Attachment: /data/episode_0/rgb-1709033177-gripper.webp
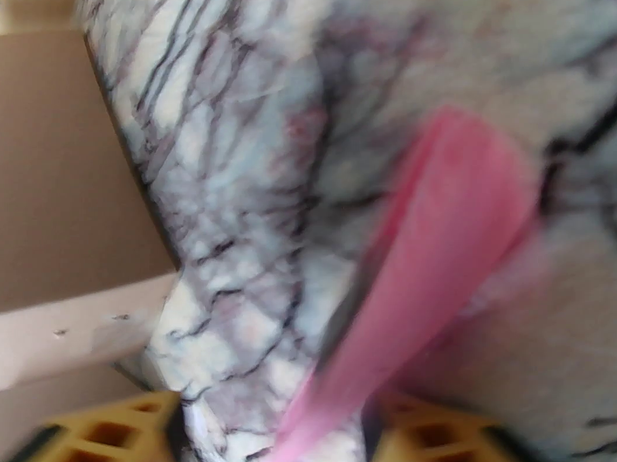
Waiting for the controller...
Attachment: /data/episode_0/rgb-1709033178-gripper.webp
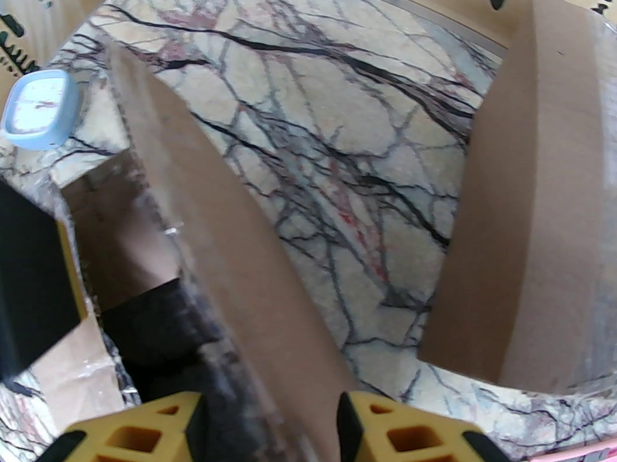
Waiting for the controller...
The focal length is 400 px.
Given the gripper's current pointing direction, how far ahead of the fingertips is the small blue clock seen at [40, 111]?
roughly 31.6 centimeters
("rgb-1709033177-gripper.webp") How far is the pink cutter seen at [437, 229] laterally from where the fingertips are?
right 3.1 centimeters
